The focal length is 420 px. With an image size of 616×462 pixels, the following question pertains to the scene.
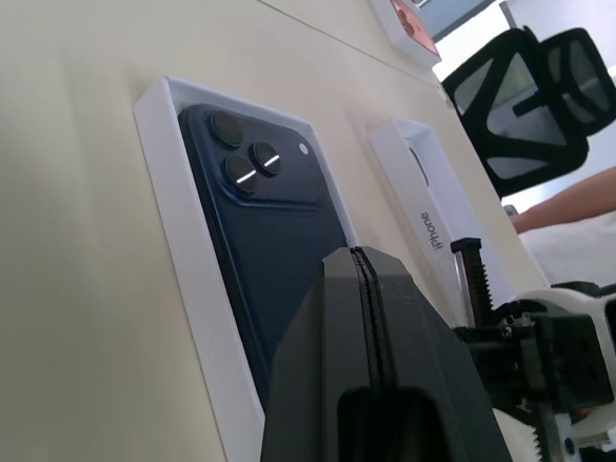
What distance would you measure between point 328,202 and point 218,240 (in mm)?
76

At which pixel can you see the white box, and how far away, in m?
[164, 198], 0.145 m

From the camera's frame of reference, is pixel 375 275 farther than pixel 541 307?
No

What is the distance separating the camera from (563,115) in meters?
1.199

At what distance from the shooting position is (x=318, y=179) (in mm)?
201

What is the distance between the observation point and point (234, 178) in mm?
151

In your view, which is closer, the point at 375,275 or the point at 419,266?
the point at 375,275

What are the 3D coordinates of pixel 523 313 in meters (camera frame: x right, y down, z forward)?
(0.091, 0.035, 0.173)

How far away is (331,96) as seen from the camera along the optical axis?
11.71 inches

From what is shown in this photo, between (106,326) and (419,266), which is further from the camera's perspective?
(419,266)

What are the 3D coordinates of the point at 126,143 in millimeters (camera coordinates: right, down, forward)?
(-64, -31, 147)

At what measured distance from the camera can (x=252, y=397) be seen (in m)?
0.122

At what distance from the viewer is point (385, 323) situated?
0.067 m

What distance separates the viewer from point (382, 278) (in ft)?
0.250

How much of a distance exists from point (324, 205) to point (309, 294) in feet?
0.399

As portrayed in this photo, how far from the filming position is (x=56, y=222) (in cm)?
11.7

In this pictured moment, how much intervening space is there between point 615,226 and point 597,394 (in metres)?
0.731

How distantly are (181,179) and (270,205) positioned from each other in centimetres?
3.7
